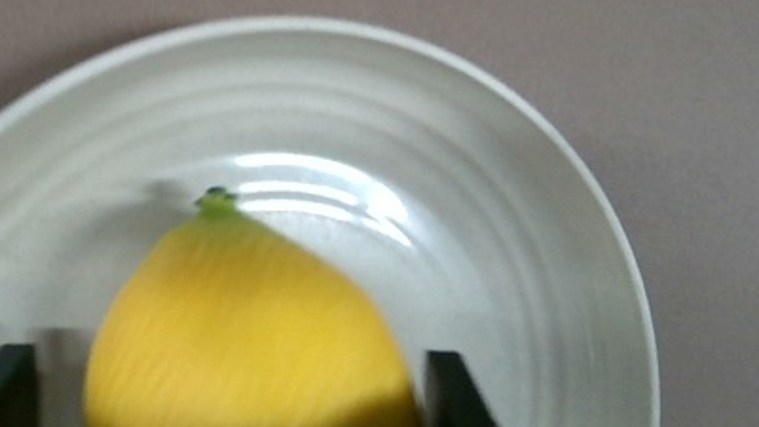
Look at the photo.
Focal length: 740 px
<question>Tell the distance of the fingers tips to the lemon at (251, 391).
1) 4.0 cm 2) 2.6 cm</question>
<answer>1</answer>
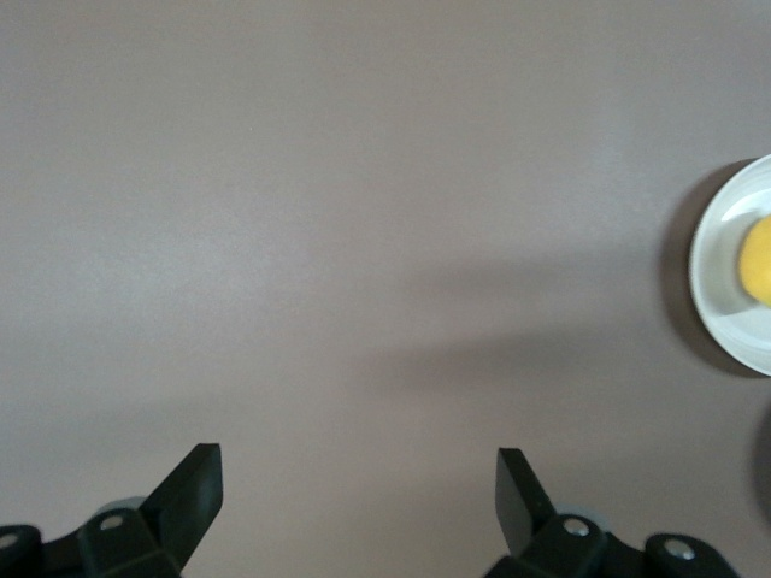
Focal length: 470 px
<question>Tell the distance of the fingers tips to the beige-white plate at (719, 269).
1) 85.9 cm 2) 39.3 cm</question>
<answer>2</answer>
